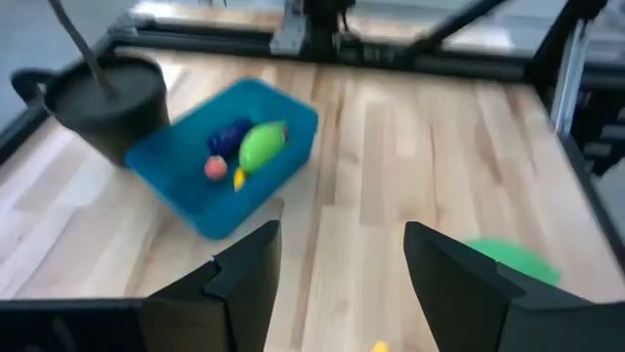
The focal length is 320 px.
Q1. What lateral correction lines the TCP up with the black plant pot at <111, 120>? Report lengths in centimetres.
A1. left by 24.2

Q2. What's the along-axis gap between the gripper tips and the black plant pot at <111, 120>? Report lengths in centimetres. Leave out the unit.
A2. 25.9

